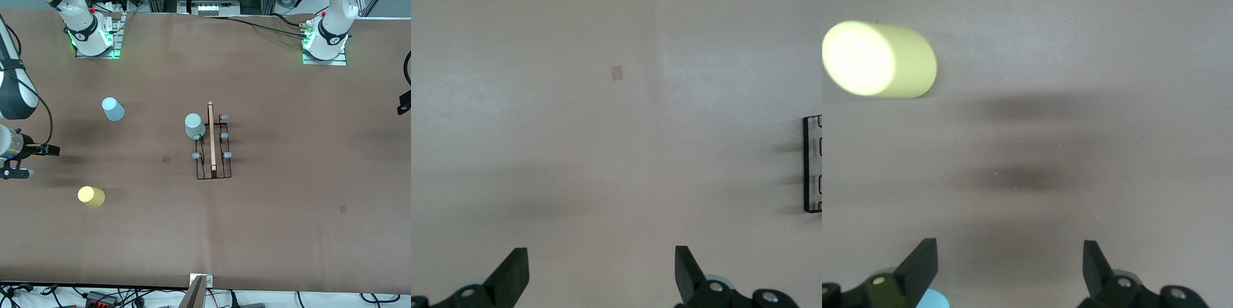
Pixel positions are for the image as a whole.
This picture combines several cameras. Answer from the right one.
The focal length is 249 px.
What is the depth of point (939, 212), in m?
0.336
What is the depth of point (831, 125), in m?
0.294
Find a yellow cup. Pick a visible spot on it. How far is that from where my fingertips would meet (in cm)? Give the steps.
Where the fingertips would meet: pixel (1012, 245), depth ≈ 16.4 cm
Yellow cup: pixel (879, 59), depth ≈ 19.8 cm
Forward = object depth − fingertip depth = 19.8 − 16.4 = 3.4 cm
Right of the fingertips ≈ -10.9 cm
Down from the fingertips ≈ -13.7 cm
Straight-line distance = √(forward² + right² + down²) = √(3.4² + (-10.9)² + (-13.7)²) = 17.8 cm
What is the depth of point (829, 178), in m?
0.315
